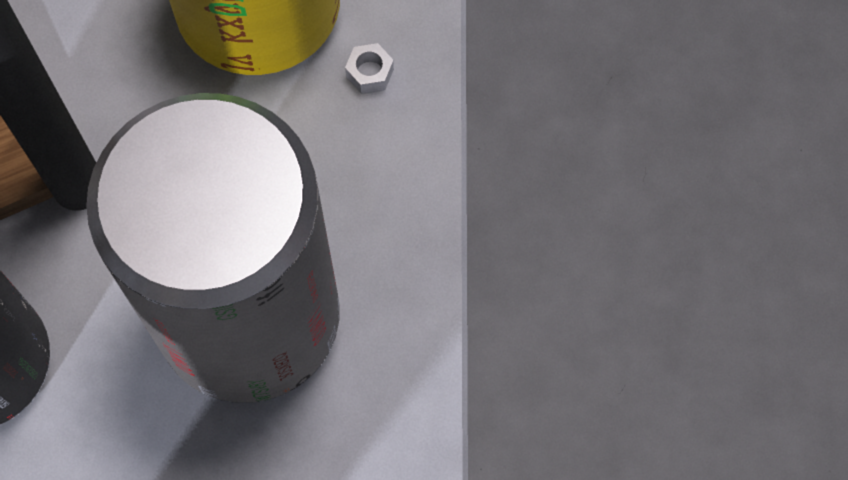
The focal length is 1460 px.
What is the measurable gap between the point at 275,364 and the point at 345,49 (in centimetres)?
14.5

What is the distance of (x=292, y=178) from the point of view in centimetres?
41.5

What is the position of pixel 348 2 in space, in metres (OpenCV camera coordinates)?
(-0.030, -0.093, 0.572)

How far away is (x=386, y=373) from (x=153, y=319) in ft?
0.37

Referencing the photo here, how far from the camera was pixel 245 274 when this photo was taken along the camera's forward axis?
0.41 m

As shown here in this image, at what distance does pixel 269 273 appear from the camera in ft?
1.34

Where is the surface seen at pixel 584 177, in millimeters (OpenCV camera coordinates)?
(170, -66, 1546)

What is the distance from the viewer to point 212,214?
16.20 inches

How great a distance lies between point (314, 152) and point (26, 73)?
0.439 ft

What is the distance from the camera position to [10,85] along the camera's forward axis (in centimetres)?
44.4

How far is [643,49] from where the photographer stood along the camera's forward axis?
5.241ft

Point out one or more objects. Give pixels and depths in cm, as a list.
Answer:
- can (219, 243): 40.9 cm

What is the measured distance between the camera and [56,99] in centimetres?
47.4

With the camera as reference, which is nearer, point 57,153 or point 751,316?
point 57,153

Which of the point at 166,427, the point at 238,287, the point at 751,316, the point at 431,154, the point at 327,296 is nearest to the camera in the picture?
the point at 238,287

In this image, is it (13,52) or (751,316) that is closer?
(13,52)

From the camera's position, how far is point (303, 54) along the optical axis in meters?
0.55

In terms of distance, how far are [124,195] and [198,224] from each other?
2.3 cm
